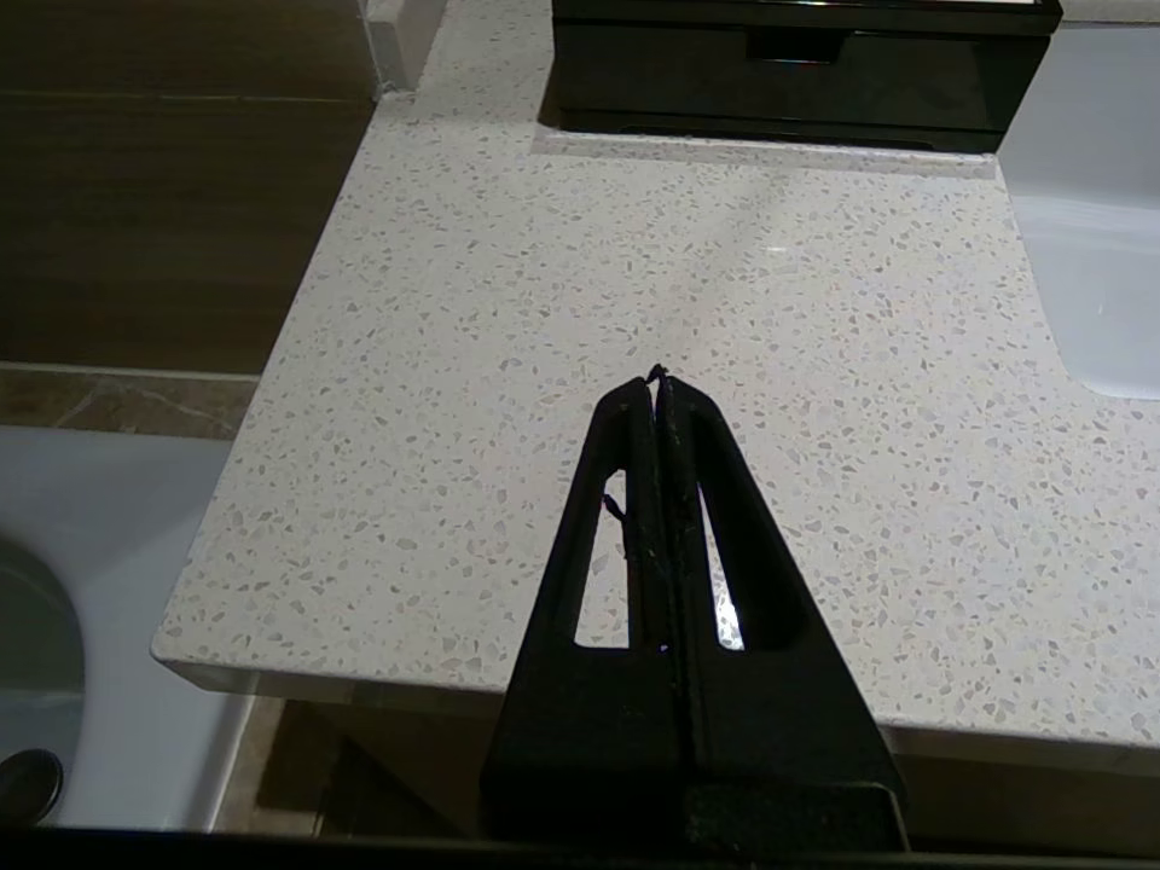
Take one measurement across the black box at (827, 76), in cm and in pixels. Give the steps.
Real span ≈ 21.7 cm
Edge pixels: (552, 76), (1032, 76)
Span in the image = 1032 − 552 = 480 px
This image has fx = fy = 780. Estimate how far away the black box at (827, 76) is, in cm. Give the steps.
Distance = focal length × real span ÷ span in the image = 780 × 21.7 ÷ 480 = 35.3 cm
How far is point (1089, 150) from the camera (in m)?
0.522
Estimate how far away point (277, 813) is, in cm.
45.8
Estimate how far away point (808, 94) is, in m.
0.364
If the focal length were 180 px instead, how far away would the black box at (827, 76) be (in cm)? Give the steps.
Distance = focal length × real span ÷ span in the image = 180 × 21.7 ÷ 480 = 8.1 cm
